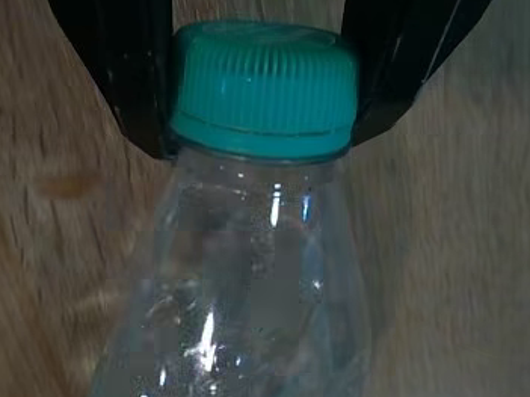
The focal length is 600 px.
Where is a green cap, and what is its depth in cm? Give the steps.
Location: (268, 89)
Endpoints: (179, 83), (355, 98)
Apparent size = sqrt((355 - 179)**2 + (98 - 83)**2) = 177 px
Physical size ~ 2.4 cm
Distance from the camera = focal length * physical size / apparent size = 600 * 2.4 / 177 = 8.1 cm
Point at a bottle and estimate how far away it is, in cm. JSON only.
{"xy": [227, 387], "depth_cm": 10.8}
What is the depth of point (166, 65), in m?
0.084
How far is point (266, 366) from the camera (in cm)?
10.9
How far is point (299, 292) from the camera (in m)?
0.105
